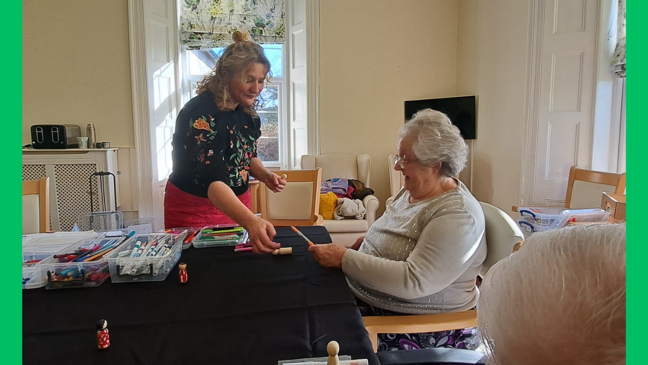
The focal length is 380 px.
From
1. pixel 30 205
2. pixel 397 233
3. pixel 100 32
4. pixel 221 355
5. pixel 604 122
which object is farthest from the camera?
pixel 100 32

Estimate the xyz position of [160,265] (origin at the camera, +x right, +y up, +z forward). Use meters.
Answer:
(-0.46, -0.23, 1.08)

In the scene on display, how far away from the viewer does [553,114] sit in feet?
9.68

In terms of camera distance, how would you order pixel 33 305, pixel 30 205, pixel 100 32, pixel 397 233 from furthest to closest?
pixel 100 32, pixel 30 205, pixel 397 233, pixel 33 305

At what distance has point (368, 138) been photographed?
437 cm

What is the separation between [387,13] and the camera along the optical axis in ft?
14.0

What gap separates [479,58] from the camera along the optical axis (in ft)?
12.7

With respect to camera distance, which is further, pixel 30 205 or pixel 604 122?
pixel 604 122

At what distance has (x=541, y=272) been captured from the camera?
1.43 feet

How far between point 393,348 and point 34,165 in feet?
12.2

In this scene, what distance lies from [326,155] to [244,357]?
3512mm

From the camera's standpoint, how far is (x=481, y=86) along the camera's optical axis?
383 centimetres

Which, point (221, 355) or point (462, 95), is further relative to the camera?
point (462, 95)

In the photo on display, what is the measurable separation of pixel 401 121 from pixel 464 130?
2.36 feet

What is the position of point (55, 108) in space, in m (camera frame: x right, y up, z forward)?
(-2.68, 0.74, 3.82)

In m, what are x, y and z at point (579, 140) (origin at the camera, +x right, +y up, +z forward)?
(1.91, 0.32, 2.86)

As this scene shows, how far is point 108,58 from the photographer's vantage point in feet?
12.6

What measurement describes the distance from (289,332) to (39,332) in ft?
1.68

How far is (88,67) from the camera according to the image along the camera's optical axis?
3832 millimetres

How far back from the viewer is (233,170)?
143 centimetres

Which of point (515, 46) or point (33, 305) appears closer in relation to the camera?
point (33, 305)

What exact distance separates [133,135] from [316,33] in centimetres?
220

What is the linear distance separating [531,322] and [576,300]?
0.05 metres
